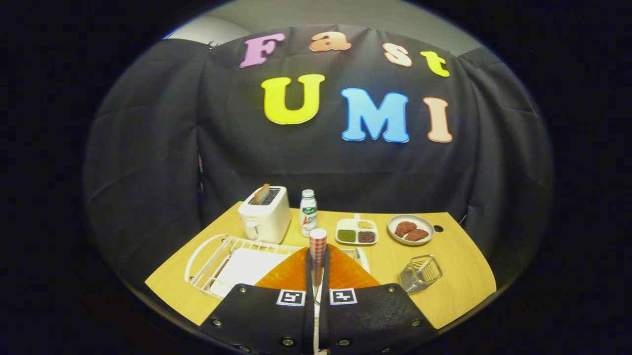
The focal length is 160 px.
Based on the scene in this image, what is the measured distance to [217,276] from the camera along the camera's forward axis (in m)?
0.316

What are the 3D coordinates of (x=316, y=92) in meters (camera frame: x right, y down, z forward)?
(-0.019, -0.503, 0.659)

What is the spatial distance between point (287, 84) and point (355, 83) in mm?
334

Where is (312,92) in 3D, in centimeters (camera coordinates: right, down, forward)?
(-3.8, -50.3, 65.9)

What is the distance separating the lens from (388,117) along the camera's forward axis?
692mm

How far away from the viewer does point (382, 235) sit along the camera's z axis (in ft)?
1.752

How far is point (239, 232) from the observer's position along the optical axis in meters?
0.527

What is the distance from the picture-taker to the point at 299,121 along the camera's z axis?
70.4cm

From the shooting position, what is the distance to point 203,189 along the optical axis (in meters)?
0.845

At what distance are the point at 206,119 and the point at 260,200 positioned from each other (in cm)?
71.5

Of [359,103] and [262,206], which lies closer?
[262,206]

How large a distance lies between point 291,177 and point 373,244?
0.515 meters

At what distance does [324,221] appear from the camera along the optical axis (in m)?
0.646

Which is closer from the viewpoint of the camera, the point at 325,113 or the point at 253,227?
the point at 253,227

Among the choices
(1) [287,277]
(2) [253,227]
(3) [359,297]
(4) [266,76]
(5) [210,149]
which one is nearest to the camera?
(3) [359,297]

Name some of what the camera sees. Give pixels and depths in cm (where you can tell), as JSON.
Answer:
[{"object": "wooden table", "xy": [459, 291]}, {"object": "white dish rack", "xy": [221, 261], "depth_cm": 36.3}, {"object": "small bottle", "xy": [308, 212], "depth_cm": 49.4}, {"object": "white toaster", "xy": [265, 214], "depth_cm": 42.2}, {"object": "spoon", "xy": [317, 256], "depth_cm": 11.9}, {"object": "orange plate", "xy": [291, 276], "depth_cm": 8.9}]

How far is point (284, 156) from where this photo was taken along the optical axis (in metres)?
0.756

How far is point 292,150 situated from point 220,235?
534mm
